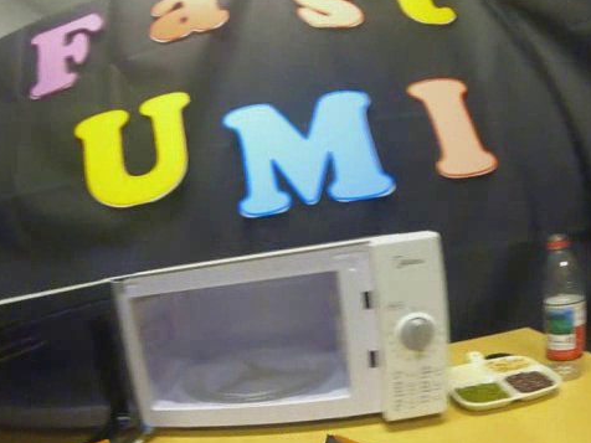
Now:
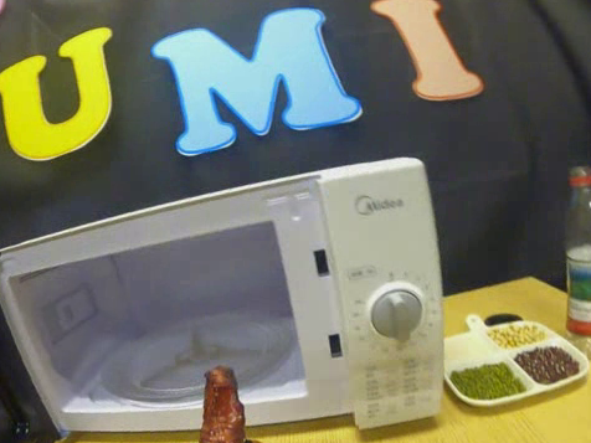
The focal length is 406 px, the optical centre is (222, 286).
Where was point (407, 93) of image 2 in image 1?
[432, 171]
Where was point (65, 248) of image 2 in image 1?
[172, 280]
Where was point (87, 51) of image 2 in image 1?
[166, 113]
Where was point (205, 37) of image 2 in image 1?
[269, 113]
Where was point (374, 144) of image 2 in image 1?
[401, 214]
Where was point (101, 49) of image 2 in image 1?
[178, 112]
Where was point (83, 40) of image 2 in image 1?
[163, 102]
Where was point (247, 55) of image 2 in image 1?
[304, 132]
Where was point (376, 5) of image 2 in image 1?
[412, 88]
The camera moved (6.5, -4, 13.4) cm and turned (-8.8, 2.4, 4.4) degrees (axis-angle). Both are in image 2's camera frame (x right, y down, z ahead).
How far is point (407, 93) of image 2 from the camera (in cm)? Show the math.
Same point in image 1: (432, 171)
Lens distortion: too large to triangulate
Depth ≈ 61.3 cm
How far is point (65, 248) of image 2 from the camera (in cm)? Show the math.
Same point in image 1: (172, 280)
Lens distortion: too large to triangulate
Depth ≈ 33.3 cm
